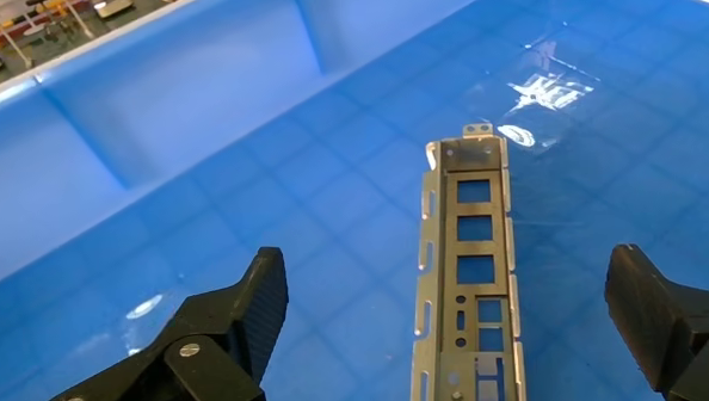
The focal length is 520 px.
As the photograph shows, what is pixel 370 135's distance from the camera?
33.8 centimetres

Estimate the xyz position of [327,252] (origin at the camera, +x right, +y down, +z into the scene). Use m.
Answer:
(-0.014, 0.029, 0.285)

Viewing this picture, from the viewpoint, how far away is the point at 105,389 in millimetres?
103

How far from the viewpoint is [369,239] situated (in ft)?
0.93

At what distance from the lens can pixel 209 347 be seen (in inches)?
4.37

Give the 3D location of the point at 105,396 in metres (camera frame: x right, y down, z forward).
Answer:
(-0.047, 0.037, 0.101)

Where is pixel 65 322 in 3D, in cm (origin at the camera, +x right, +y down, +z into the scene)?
(-15.7, 6.8, 29.8)

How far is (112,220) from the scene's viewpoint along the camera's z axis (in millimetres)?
345

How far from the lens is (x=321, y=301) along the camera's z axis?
0.27 meters

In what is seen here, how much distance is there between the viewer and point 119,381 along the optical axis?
10.5 centimetres

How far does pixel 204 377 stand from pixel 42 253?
0.945 ft

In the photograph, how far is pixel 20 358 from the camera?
29.0 cm

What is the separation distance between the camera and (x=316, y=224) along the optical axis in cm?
29.9
